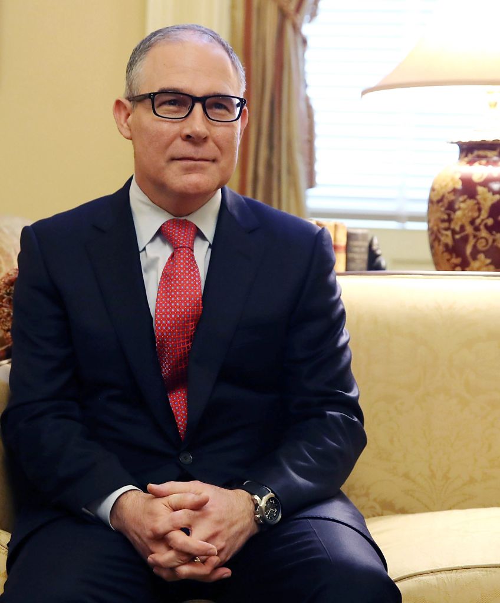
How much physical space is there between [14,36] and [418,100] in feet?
5.44

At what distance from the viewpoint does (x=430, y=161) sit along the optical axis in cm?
354

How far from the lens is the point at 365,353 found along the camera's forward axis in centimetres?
191

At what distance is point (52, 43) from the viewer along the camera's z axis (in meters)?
3.26

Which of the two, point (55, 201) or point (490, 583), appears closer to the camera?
point (490, 583)

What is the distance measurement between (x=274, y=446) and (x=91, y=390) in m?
0.37

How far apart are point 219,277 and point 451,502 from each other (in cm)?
79

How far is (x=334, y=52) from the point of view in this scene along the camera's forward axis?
11.5 feet

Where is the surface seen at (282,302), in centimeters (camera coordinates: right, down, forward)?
(6, 0, 158)

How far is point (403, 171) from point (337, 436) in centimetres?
222

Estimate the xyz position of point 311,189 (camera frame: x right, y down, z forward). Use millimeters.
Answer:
(262, -479, 3570)

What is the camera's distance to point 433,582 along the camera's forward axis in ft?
4.79

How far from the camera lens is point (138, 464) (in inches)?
60.7

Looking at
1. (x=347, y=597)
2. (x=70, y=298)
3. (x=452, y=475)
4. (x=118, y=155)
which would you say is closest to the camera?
(x=347, y=597)

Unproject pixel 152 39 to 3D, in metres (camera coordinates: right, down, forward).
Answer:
(-0.19, -0.51, 1.61)

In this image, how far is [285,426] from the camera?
1647mm

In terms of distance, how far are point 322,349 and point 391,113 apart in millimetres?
2200

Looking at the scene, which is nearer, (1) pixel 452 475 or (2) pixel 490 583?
(2) pixel 490 583

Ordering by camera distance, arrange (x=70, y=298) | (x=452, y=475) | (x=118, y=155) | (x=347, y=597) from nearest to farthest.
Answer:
1. (x=347, y=597)
2. (x=70, y=298)
3. (x=452, y=475)
4. (x=118, y=155)

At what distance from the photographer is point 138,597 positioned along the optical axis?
4.45 feet

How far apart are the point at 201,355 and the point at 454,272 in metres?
0.81

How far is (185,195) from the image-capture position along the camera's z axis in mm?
1614

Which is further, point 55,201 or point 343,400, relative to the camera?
point 55,201
